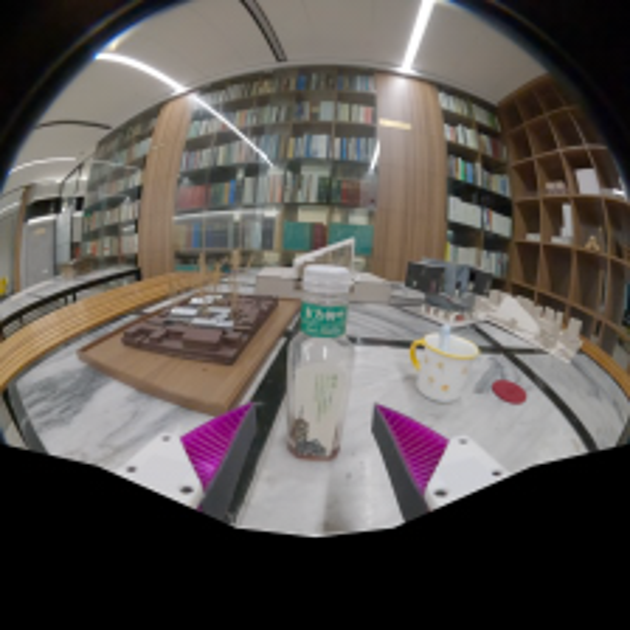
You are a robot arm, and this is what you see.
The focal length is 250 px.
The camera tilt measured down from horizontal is 17°.
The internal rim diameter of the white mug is 8.4 centimetres.
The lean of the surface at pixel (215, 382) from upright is 89°.
